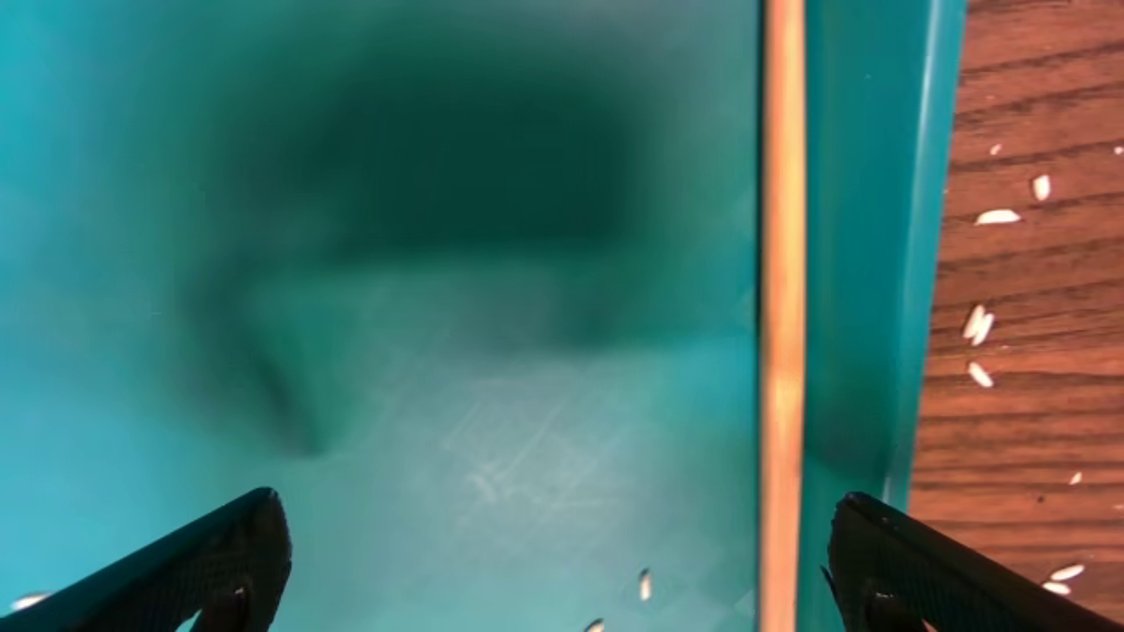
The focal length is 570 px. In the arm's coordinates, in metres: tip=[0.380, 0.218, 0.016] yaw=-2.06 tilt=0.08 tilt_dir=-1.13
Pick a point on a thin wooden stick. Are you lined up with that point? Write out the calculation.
Thin wooden stick: pixel (784, 301)
Where the gripper would land: (552, 458)
Offset right in the picture ~ 0.040 m
Offset up in the picture ~ 0.033 m
Picture right, in the arm's axes = (cos(yaw), sin(yaw)) = (cos(-2.06), sin(-2.06)) = (-0.470, -0.883)
Picture up, in the arm's axes = (-sin(yaw), cos(yaw)) = (0.883, -0.470)
Move = offset right * picture right + offset up * picture up = 0.040 * (-0.470, -0.883) + 0.033 * (0.883, -0.470) = (0.010, -0.051) m
Goal = tip + move = (0.380, 0.218) + (0.010, -0.051) = (0.390, 0.167) m
Distance to move = sqrt(0.010**2 + (-0.051)**2) = 0.052 m
Lined up (within 0.02 m)? 0.052 >= 0.02, so no
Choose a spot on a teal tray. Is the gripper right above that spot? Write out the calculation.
Teal tray: pixel (492, 351)
Where the gripper would land: (552, 458)
Offset right in the picture ~ -0.010 m
Offset up in the picture ~ 0.023 m
Picture right, in the arm's axes = (cos(yaw), sin(yaw)) = (cos(-2.06), sin(-2.06)) = (-0.470, -0.883)
Picture up, in the arm's axes = (-sin(yaw), cos(yaw)) = (0.883, -0.470)
Move = offset right * picture right + offset up * picture up = -0.010 * (-0.470, -0.883) + 0.023 * (0.883, -0.470) = (0.025, -0.002) m
Goal = tip + move = (0.380, 0.218) + (0.025, -0.002) = (0.405, 0.216) m
Distance to move = sqrt(0.025**2 + (-0.002)**2) = 0.025 m
Lined up (within 0.02 m)? 0.025 >= 0.02, so no
